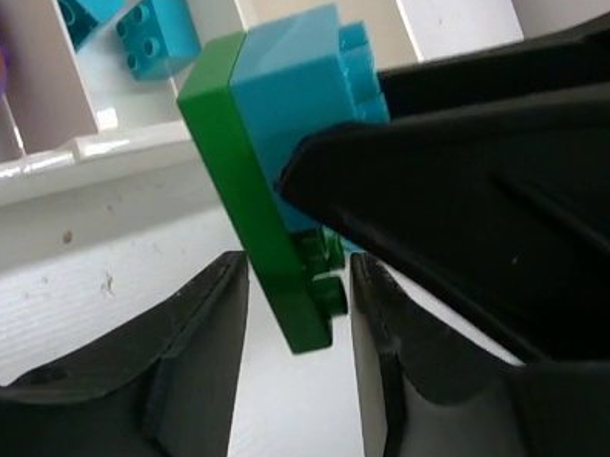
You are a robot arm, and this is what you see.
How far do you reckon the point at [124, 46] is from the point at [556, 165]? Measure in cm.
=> Approximately 25.1 centimeters
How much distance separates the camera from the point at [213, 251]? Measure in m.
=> Approximately 0.315 meters
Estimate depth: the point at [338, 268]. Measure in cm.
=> Approximately 12.8 centimeters
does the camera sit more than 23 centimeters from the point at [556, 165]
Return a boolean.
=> False
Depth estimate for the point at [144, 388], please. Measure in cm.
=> Approximately 7.1 centimeters
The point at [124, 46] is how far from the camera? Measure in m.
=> Approximately 0.297 meters
